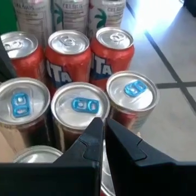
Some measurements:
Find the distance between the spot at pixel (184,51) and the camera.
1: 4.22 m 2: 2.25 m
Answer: 2
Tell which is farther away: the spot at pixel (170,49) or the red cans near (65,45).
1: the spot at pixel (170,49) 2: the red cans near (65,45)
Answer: 1
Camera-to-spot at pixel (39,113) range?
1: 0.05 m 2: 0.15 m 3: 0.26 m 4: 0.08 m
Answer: 2
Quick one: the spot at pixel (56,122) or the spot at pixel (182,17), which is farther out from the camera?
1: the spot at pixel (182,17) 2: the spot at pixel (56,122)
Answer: 1
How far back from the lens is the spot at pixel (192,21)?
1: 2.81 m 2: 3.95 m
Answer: 1
